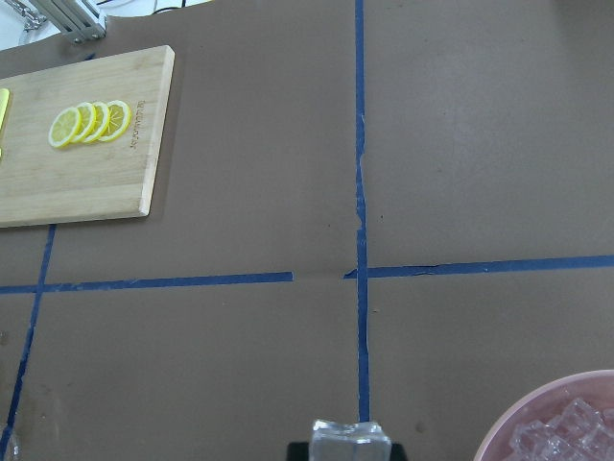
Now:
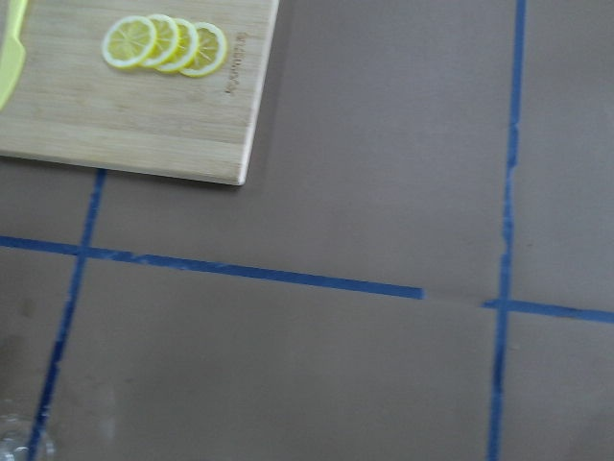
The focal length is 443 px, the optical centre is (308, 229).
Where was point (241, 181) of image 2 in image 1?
[144, 212]
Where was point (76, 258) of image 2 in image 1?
[35, 295]
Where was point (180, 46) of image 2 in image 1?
[96, 121]
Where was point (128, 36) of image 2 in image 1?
[63, 123]
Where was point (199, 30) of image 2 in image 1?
[110, 106]
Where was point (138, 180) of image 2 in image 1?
[77, 227]
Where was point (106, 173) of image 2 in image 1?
[56, 226]
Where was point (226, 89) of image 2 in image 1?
[131, 145]
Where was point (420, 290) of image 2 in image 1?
[290, 273]
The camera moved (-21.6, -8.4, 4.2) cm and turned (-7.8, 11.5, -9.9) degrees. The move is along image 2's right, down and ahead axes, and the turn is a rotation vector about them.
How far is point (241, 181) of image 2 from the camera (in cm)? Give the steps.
In image 1: (144, 212)
Lens distortion: small
Without the rotation = (144, 212) rotated by (7.8, -11.5, 9.9) degrees = (41, 106)
Disparity in x = 41 - 241 = -200 px
Pixels from centre = 41 - 308 = -267 px
Depth = (focal length * move right - pixels from centre * move ahead) / disparity = (443 * (-21.6) - (-267) * 4.2) / (-200) = (-9568.8 - (-1121.4)) / (-200) = -8447.4 / (-200) = 42.2 cm
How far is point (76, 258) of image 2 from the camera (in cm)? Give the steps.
In image 1: (35, 295)
Lens distortion: small
Without the rotation = (35, 295) rotated by (7.8, -11.5, 9.9) degrees = (-109, 176)
Disparity in x = -109 - 76 = -185 px
Pixels from centre = -109 - 308 = -417 px
Depth = (focal length * move right - pixels from centre * move ahead) / disparity = (443 * (-21.6) - (-417) * 4.2) / (-185) = (-9568.8 - (-1751.4)) / (-185) = -7817.4 / (-185) = 42.3 cm
